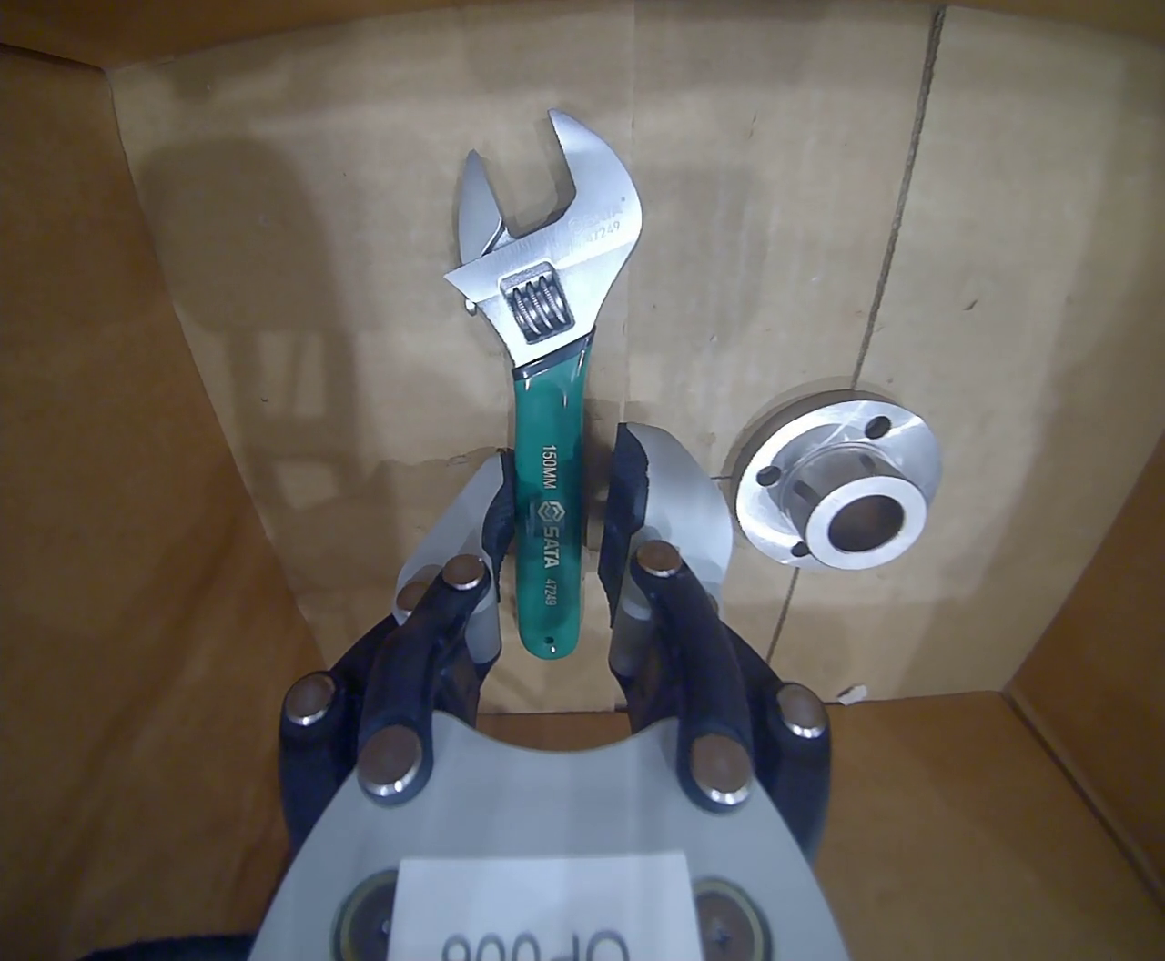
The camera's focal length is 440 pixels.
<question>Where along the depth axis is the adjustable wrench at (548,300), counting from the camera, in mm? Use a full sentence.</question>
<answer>Along the camera's viewing axis, the adjustable wrench at (548,300) is 98mm out.</answer>
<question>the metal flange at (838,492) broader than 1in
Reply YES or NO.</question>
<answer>YES.</answer>
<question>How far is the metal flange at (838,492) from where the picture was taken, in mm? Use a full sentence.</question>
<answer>The estimated depth of the metal flange at (838,492) from the camera is 102mm.</answer>
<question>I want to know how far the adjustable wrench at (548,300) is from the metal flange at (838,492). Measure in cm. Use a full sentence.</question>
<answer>Going straight from the adjustable wrench at (548,300) to the metal flange at (838,492) covers 8.2cm.</answer>
